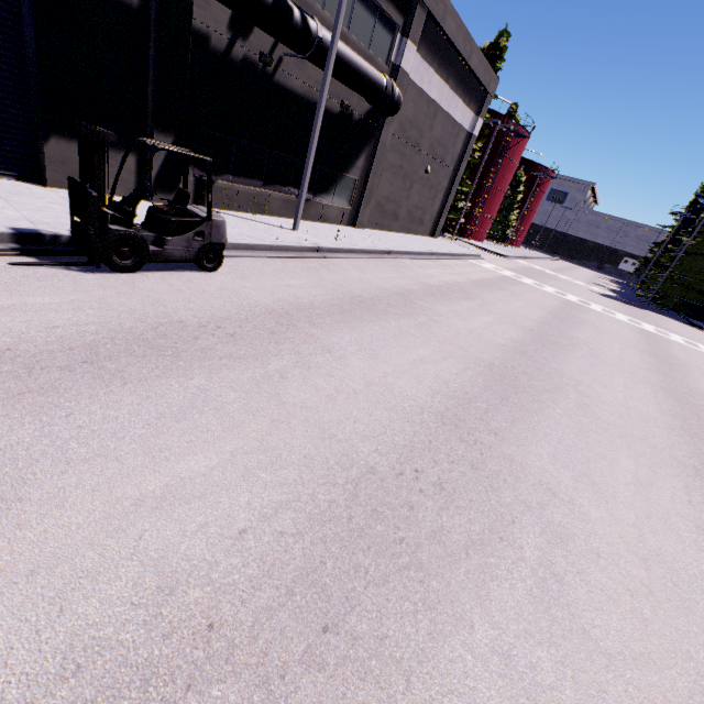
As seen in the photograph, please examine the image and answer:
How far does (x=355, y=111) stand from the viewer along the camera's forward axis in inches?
625

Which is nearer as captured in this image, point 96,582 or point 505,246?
point 96,582

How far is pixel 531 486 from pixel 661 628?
5.11ft

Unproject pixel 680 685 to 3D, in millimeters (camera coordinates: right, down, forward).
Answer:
(2547, 2590, 2730)

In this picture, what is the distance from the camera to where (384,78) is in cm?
1441

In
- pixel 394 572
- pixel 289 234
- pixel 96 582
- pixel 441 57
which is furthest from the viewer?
pixel 441 57

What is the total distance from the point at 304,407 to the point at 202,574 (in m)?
2.21

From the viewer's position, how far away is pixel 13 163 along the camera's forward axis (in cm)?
855

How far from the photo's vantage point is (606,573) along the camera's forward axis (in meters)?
3.50

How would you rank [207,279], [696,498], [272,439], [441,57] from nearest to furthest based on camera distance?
[272,439], [696,498], [207,279], [441,57]

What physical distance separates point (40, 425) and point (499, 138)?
44575 millimetres

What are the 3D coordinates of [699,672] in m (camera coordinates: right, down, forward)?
(2.83, 2.61, 2.87)

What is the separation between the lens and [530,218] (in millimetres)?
59406

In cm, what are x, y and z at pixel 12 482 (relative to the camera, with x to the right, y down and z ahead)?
(-255, 98, 264)

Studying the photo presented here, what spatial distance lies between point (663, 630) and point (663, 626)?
0.05 metres

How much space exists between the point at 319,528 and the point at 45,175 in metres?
11.1

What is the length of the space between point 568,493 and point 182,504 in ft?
14.6

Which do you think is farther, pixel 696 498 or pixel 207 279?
pixel 207 279

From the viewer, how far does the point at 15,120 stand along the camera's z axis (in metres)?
8.24

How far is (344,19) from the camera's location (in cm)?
1343

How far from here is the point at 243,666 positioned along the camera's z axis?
209 centimetres

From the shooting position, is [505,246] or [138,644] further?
[505,246]

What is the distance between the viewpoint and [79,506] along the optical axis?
8.61 ft
